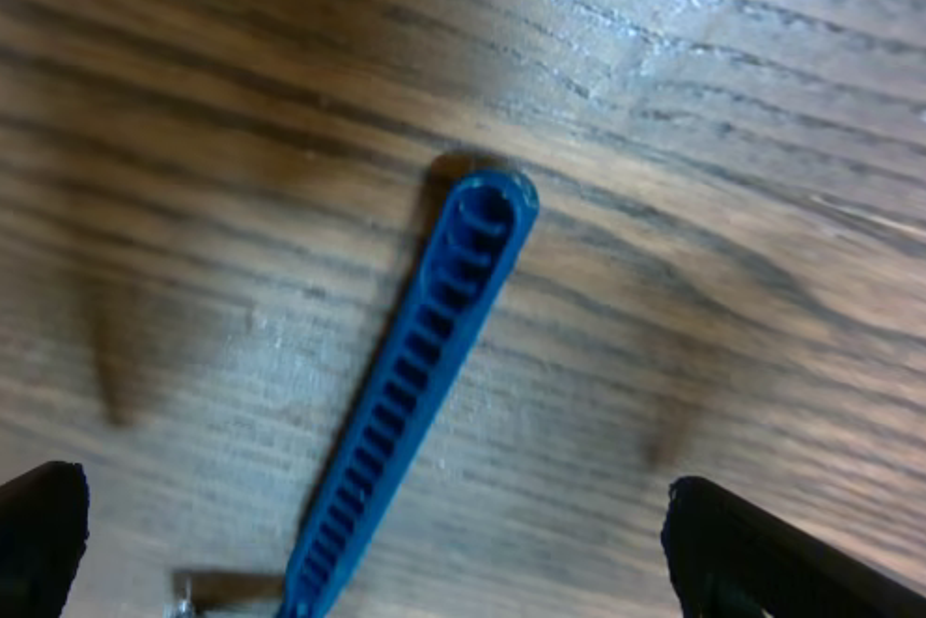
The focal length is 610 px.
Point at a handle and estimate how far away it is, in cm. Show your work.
Pixel: (419, 376)
Opposite edges: (366, 379), (435, 413)
Size in the image = √((435 - 366)² + (413 - 379)²) = 77 px
Real size ≈ 1.2 cm
Distance from the camera = focal length × real size / size in the image = 610 × 1.2 / 77 = 9.5 cm
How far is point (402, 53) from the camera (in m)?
0.076
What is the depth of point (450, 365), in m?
0.089
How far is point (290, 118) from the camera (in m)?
0.081
